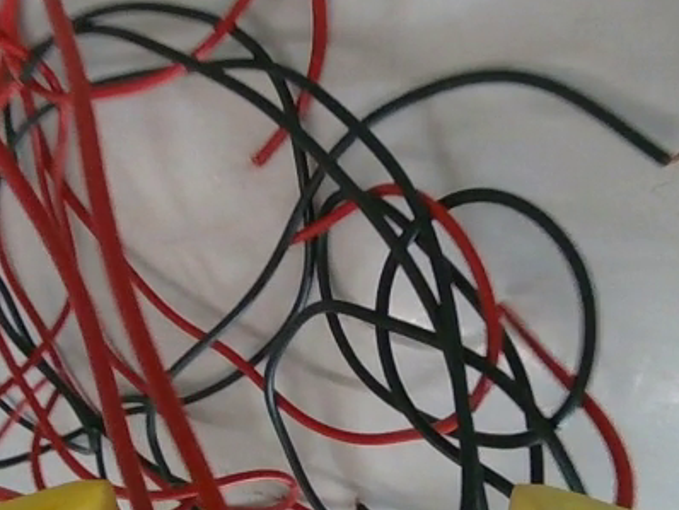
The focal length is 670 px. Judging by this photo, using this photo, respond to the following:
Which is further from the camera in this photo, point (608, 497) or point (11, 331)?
point (11, 331)

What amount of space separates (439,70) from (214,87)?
6.5 centimetres

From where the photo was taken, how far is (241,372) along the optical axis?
22.2 centimetres

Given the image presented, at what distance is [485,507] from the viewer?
18.4 centimetres

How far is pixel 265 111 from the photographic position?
0.18 metres

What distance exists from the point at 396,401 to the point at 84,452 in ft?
0.53

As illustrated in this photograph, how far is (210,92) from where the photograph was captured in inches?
7.47

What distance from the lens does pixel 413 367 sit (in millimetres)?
193

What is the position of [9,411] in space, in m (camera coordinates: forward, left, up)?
(0.297, 0.152, -0.072)

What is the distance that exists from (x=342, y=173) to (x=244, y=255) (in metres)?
0.05

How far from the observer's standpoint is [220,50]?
7.21 inches

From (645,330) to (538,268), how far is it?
0.093ft

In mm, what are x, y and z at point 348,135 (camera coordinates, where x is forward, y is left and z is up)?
(172, -2, 30)

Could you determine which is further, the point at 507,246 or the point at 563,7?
the point at 507,246

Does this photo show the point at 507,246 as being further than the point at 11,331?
No

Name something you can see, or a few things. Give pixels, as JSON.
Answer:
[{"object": "black cable", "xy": [512, 79]}]

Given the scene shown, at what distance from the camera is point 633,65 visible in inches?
5.62

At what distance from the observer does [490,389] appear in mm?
183
